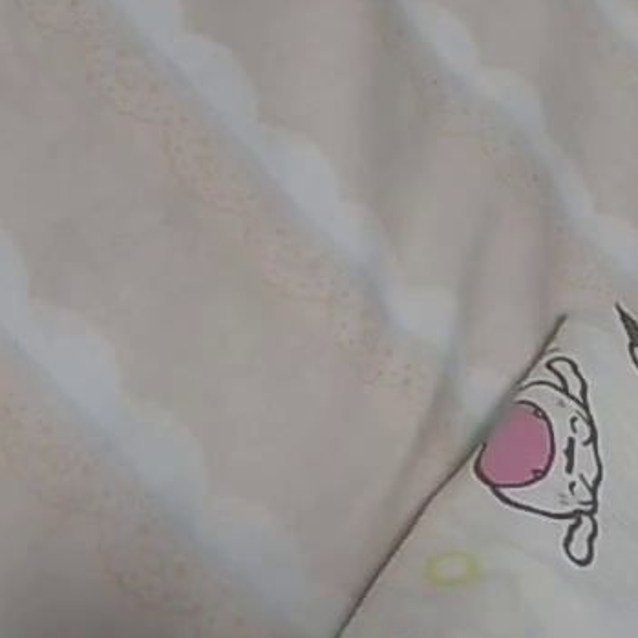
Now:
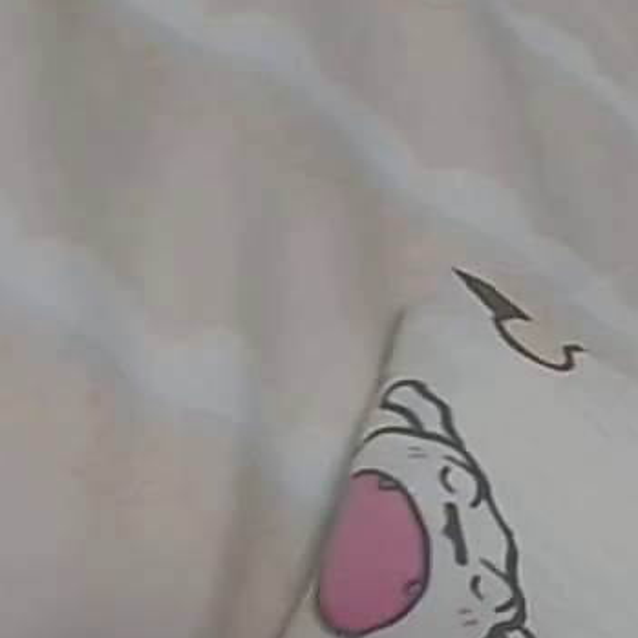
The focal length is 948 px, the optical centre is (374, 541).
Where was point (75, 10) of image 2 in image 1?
[394, 40]
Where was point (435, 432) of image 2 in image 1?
[574, 394]
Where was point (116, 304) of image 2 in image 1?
[386, 254]
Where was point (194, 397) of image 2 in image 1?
[421, 326]
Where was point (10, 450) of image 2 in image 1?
[309, 327]
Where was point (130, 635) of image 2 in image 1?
[355, 457]
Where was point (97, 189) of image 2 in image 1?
[389, 174]
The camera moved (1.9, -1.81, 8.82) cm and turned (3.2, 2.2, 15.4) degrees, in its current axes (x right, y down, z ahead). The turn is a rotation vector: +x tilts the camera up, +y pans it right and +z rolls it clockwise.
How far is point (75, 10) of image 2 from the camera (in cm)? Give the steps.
In image 1: (394, 40)
Lens distortion: too large to triangulate
Estimated depth ≈ 16.7 cm
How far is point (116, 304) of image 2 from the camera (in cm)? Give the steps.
In image 1: (386, 254)
Lens distortion: too large to triangulate
Estimated depth ≈ 15.1 cm
